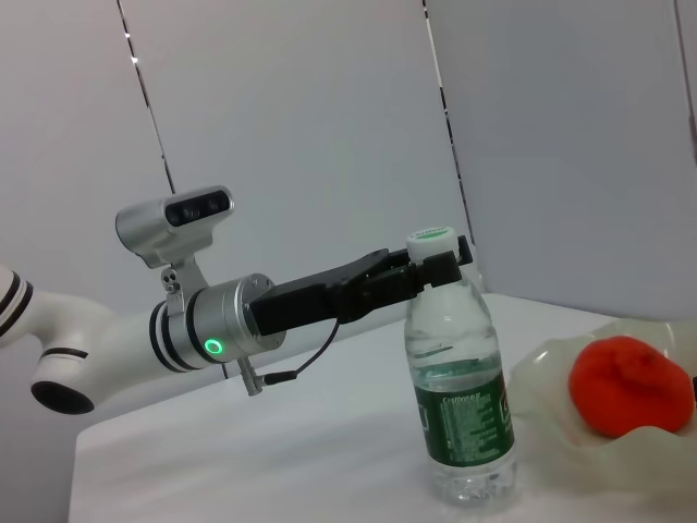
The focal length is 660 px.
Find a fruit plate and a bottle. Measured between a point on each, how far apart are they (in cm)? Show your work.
Fruit plate: at (647, 460), depth ~ 39.0 cm
Bottle: at (453, 356), depth ~ 41.8 cm
Offset in the image plane ~ 12.2 cm
Depth offset = 41.8 - 39.0 = 2.8 cm
Distance = sqrt(offset in the image plane**2 + depth offset**2) = sqrt(12.2**2 + 2.8**2) = 12.5 cm
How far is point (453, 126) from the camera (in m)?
0.958
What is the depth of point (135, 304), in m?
0.836
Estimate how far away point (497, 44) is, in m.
0.824
